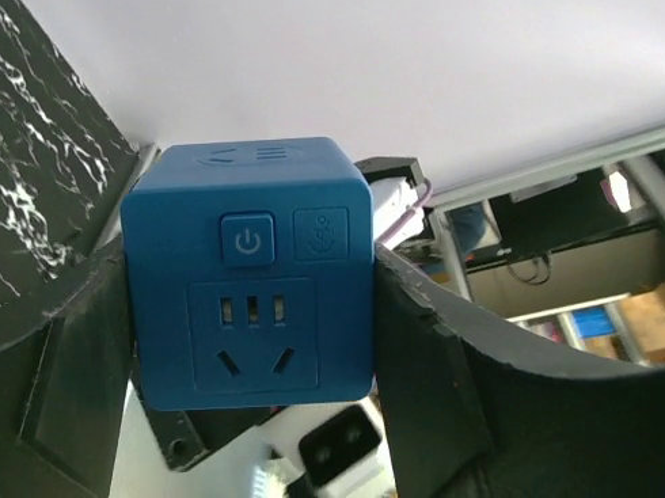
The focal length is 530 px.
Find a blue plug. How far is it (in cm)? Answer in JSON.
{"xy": [249, 243], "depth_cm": 12.3}
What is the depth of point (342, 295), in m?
0.127
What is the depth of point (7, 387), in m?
0.066
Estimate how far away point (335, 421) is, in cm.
27.9
